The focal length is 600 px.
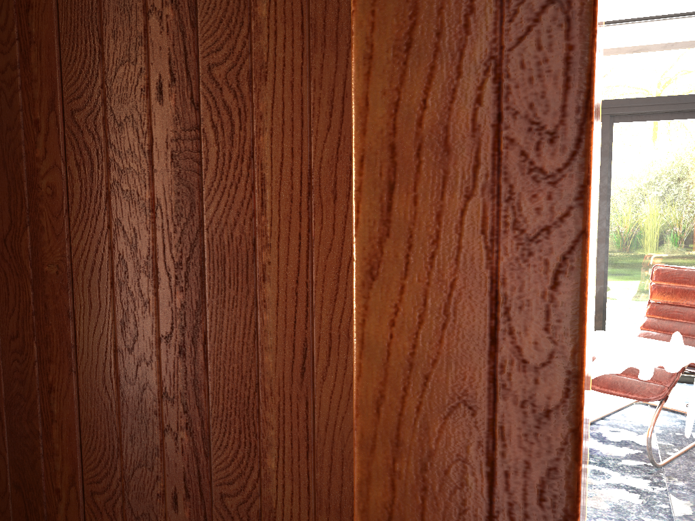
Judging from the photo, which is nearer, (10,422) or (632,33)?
(10,422)

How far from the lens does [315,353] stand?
1108 mm

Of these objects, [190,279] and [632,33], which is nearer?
[190,279]

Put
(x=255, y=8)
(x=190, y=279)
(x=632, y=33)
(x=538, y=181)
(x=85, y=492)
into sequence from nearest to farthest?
(x=538, y=181)
(x=255, y=8)
(x=190, y=279)
(x=85, y=492)
(x=632, y=33)

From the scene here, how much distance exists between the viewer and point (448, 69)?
38cm

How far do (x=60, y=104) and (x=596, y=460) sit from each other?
2.90 metres

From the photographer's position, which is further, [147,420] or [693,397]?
[693,397]

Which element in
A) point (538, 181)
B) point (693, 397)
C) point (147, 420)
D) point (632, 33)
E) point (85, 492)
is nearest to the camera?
point (538, 181)

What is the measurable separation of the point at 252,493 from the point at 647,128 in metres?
4.13

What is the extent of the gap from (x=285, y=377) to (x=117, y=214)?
1.64ft

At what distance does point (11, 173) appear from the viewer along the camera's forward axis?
1.37m

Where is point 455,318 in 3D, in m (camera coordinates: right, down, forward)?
(0.07, 0.04, 0.39)

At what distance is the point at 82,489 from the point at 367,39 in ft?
4.42

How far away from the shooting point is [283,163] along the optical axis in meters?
1.10

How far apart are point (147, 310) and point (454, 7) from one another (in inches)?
40.8

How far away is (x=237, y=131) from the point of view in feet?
3.70

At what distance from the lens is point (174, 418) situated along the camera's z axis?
49.3 inches

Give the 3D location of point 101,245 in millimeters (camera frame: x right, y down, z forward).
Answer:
(-525, -33, 1285)

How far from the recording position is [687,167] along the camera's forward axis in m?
4.23

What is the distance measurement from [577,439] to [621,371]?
3.06m

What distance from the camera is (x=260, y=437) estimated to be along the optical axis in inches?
46.2

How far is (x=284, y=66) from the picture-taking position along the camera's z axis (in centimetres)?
108

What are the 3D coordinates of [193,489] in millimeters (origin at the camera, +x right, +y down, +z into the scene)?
(-321, 476, 1251)
